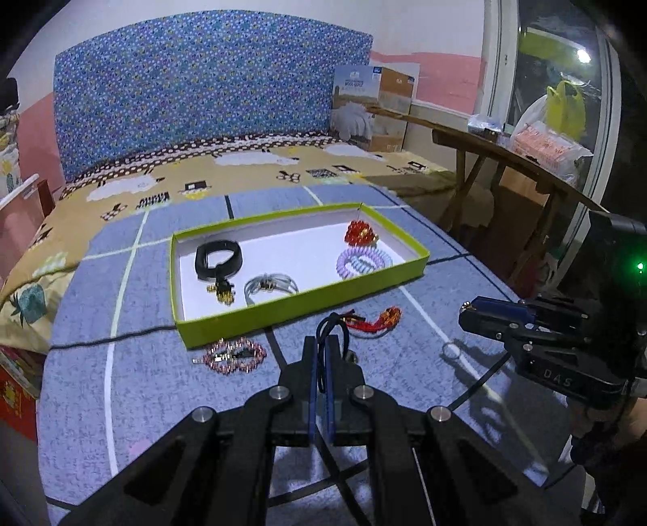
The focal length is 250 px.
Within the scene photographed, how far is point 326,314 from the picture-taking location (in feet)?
0.758

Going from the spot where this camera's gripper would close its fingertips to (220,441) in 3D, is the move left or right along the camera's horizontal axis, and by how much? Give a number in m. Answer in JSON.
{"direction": "left", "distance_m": 0.030}

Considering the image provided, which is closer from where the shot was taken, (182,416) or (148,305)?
(182,416)

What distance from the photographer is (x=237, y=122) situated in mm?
1144

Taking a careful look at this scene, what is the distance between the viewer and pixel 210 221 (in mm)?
348

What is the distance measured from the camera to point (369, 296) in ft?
0.844

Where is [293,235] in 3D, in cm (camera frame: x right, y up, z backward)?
(-3.5, 5.8, -33.3)

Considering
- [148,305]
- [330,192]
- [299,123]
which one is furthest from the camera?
[299,123]

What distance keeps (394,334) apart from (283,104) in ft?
4.834

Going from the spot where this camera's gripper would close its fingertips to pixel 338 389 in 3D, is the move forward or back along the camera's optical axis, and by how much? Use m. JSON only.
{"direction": "back", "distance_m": 0.050}

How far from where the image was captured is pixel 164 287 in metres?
0.236

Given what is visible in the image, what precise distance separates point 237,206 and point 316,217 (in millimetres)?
143

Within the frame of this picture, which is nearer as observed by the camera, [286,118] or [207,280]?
[207,280]

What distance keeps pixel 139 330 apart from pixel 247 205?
272 millimetres

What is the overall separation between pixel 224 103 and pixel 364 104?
2.495ft

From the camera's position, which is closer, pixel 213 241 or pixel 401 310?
pixel 401 310

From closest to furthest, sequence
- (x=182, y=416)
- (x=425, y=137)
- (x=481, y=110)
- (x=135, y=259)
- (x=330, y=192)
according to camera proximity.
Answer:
(x=182, y=416) < (x=135, y=259) < (x=330, y=192) < (x=481, y=110) < (x=425, y=137)

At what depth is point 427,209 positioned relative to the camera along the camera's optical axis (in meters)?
0.773

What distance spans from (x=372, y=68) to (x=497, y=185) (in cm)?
89.1

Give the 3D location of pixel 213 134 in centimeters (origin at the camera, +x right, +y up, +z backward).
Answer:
(-58.7, 79.1, -112.0)

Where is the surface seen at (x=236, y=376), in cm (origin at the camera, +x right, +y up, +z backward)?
(-6.4, -7.6, -17.3)

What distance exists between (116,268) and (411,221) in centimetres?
47.1

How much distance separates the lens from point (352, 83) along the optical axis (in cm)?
108.5

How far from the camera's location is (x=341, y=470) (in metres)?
0.124

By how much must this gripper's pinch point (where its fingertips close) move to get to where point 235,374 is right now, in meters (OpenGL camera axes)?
(-0.065, -0.040, -0.044)

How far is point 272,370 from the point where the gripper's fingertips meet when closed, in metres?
0.073

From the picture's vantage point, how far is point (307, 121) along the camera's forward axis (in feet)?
4.386
